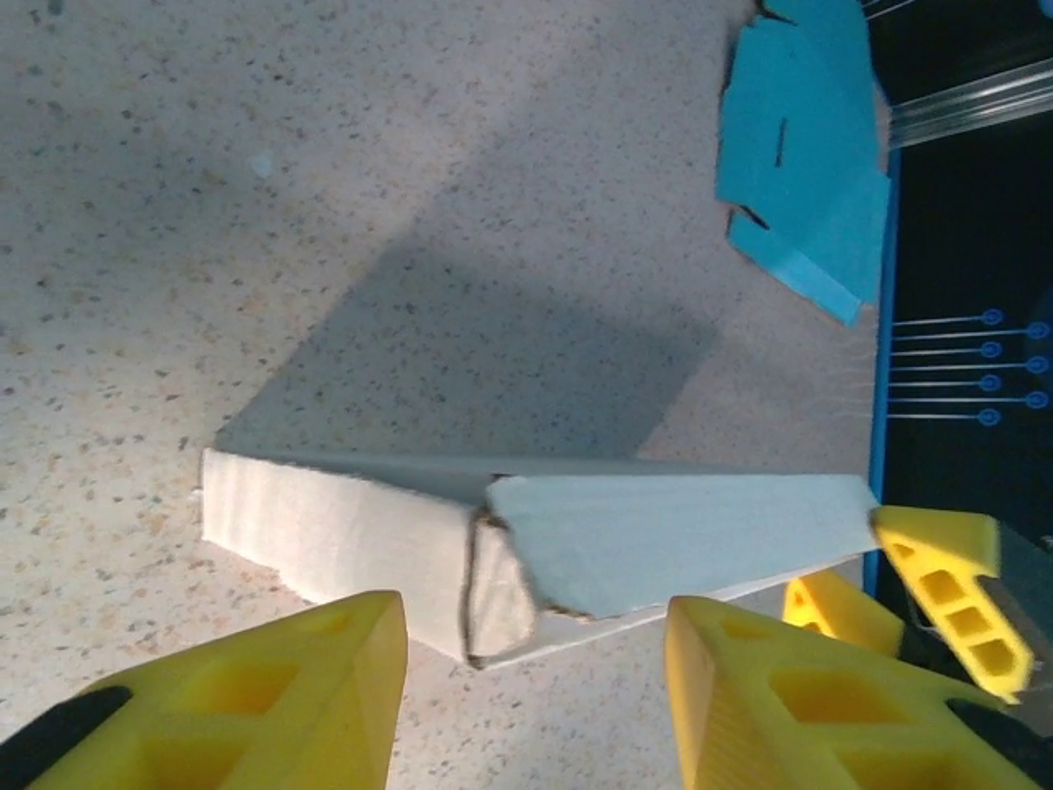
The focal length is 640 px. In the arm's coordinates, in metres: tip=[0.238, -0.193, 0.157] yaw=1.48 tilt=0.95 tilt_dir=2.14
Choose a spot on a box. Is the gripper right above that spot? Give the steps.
Box: at (658, 535)
Spot straight below the gripper: (469, 610)
Offset right in the image ~ 0.044 m
Offset up in the image ~ 0.008 m
Image right, in the arm's axes = (cos(yaw), sin(yaw)) = (cos(1.48), sin(1.48)) = (0.091, 0.996)
Image up, in the arm's axes = (-sin(yaw), cos(yaw)) = (-0.996, 0.091)
Move = offset right * image right + offset up * image up = 0.044 * (0.091, 0.996) + 0.008 * (-0.996, 0.091) = (-0.004, 0.045) m
Target = tip + move = (0.238, -0.193) + (-0.004, 0.045) = (0.234, -0.148) m
Distance to move = sqrt((-0.004)**2 + 0.045**2) = 0.045 m
Lined up (within 0.02 m)? 0.045 >= 0.02, so no
